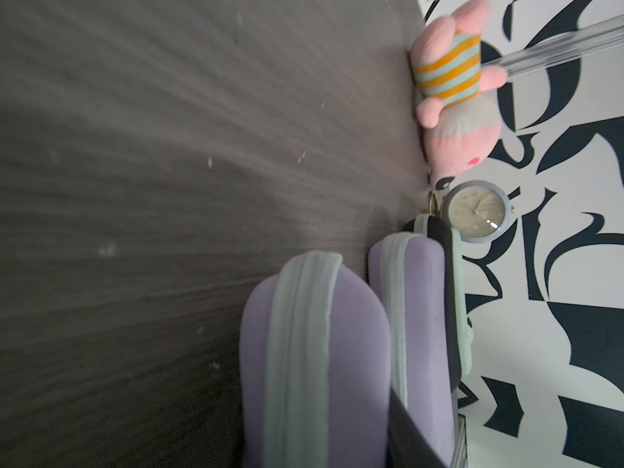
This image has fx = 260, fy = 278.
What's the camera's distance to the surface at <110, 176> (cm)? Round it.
Around 7 centimeters.
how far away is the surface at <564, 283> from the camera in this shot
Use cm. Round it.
About 53 centimeters from the camera.
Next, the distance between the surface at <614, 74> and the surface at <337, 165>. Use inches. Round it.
Around 27 inches, point to point.
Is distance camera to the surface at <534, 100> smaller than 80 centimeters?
Yep
